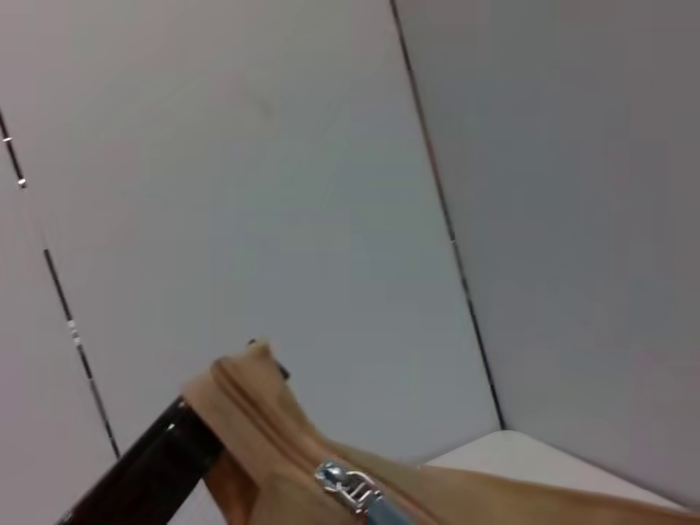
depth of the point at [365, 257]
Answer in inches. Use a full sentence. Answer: The point at [365, 257] sits 27.5 in from the camera.
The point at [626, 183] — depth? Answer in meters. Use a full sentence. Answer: Along the camera's viewing axis, the point at [626, 183] is 0.520 m out.
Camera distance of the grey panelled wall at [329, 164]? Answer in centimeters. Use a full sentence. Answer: The grey panelled wall at [329, 164] lies at roughly 67.4 cm from the camera.
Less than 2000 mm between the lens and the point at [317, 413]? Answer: yes
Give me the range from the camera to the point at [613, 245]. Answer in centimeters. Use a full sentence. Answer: Looking through the camera, the point at [613, 245] is about 55.2 cm away.
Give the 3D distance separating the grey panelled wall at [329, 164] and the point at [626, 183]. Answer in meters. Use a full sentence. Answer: Measured point to point, the grey panelled wall at [329, 164] and the point at [626, 183] are 0.286 m apart.
